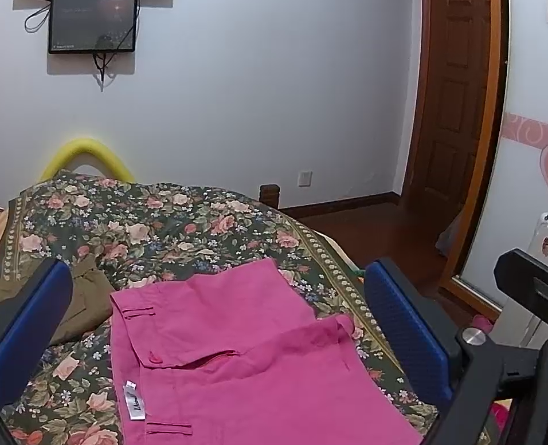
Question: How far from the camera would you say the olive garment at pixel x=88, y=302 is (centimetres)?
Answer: 55.5 centimetres

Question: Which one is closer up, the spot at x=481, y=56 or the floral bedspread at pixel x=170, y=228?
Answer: the floral bedspread at pixel x=170, y=228

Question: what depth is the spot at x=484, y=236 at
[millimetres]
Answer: 1395 millimetres

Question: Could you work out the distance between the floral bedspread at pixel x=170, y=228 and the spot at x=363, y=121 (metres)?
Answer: 1.804 metres

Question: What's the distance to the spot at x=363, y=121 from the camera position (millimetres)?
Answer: 2260 millimetres

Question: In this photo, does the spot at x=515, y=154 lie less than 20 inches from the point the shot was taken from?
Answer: no

